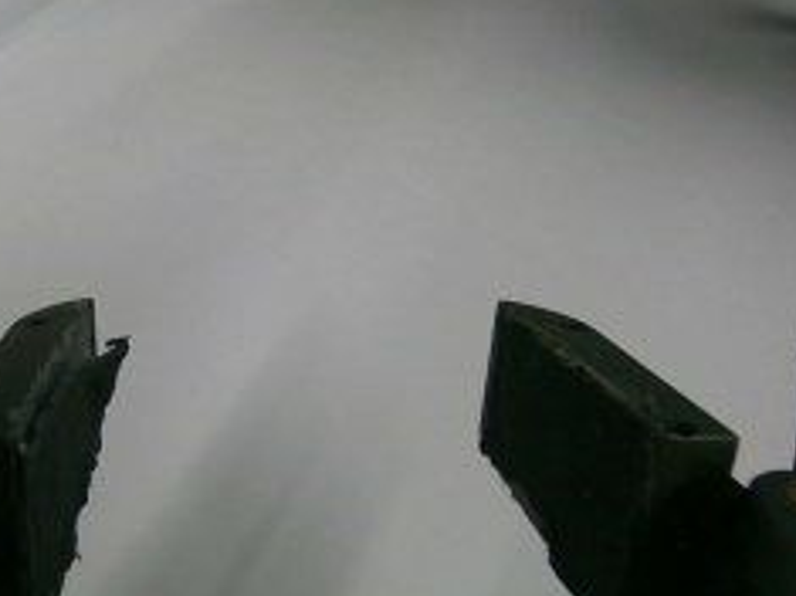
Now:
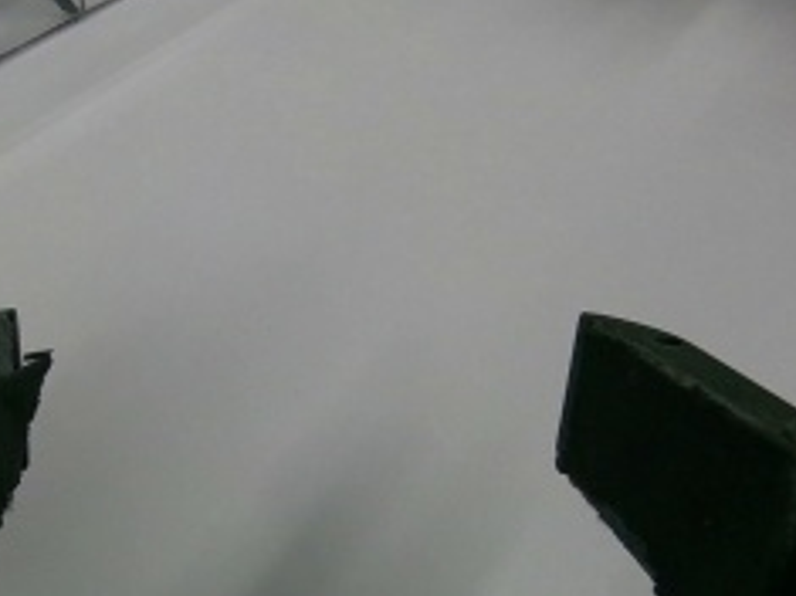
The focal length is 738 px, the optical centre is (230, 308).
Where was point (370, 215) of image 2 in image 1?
[255, 194]
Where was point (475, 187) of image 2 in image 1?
[357, 160]
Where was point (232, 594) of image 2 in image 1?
out of view
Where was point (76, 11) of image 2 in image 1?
out of view
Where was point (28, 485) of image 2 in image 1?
out of view
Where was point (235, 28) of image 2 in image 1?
[102, 0]
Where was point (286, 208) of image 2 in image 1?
[168, 192]
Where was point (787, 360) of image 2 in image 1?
[649, 312]
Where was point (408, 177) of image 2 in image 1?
[290, 153]
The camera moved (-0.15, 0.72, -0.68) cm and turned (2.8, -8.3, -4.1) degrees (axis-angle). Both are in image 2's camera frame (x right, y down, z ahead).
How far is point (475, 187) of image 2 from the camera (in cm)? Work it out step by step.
In image 1: (357, 160)
Lens distortion: small
With the camera's turn undone = (357, 160) rotated by (-2.8, 8.3, 4.1) degrees = (478, 206)
Disparity in y = 206 − 187 = 19 px
Pixels from centre = 206 − 308 = -102 px
Depth = (focal length × move down − pixels from centre × move ahead) / disparity = (738 × 0.72 − (-102) × (-0.68)) / 19 = (531.36 − 69.36) / 19 = 462 / 19 = 24.3 cm
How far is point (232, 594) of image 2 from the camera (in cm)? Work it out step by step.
In image 1: out of view, so can't triangulate
Depth by eye ≈ 16.2 cm
